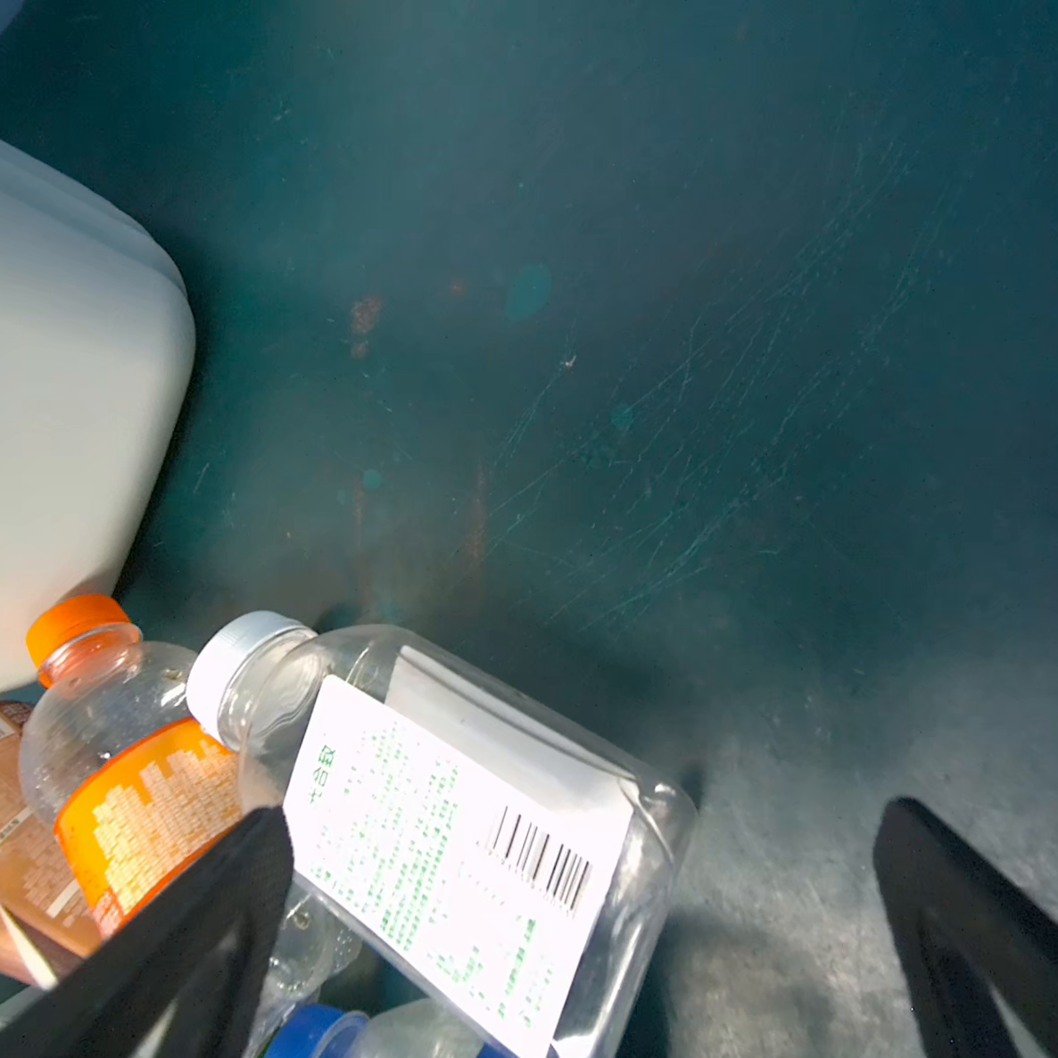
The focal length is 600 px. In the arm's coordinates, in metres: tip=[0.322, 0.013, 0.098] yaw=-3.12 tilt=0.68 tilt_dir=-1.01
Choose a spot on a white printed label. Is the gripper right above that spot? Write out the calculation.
White printed label: at (469, 833)
Where the gripper would land: (674, 708)
Gap right in the image ≈ -0.044 m
Gap up in the image ≈ -0.025 m
Image right, in the arm's axes = (cos(yaw), sin(yaw)) = (cos(-3.12), sin(-3.12)) = (-1.000, -0.022)
Image up, in the arm's axes = (-sin(yaw), cos(yaw)) = (0.022, -1.000)
Move = gap right × image right + gap up × image up = -0.044 × (-1.000, -0.022) + (-0.025) × (0.022, -1.000) = (0.043, 0.026) m
Goal = tip + move = (0.322, 0.013) + (0.043, 0.026) = (0.365, 0.039) m
Distance to move = √(0.043² + 0.026²) = 0.050 m
Lined up (within 0.02 m)? 0.050 ≥ 0.02, so no
